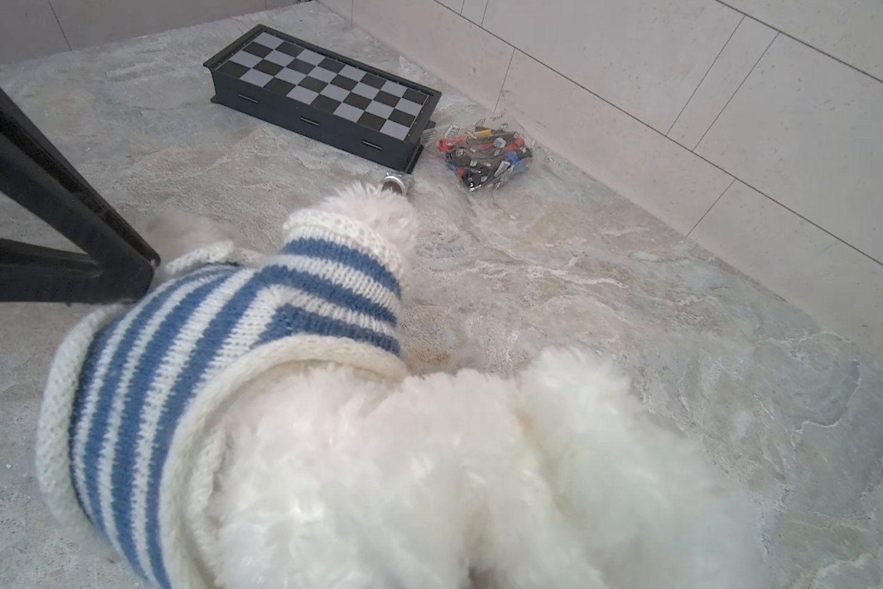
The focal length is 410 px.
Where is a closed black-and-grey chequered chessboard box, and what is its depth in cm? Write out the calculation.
Location: (321, 93)
Edge pixels: (216, 54), (423, 133)
Apparent size = sqrt((423 - 216)**2 + (133 - 54)**2) = 222 px
Physical size ~ 25.0 cm
Distance from the camera = focal length * physical size / apparent size = 410 * 25.0 / 222 = 46.2 cm
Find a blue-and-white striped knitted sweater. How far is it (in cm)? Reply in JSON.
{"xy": [154, 393], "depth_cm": 11.5}
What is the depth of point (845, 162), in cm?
43.1
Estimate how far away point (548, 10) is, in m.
0.520
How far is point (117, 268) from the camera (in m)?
0.143
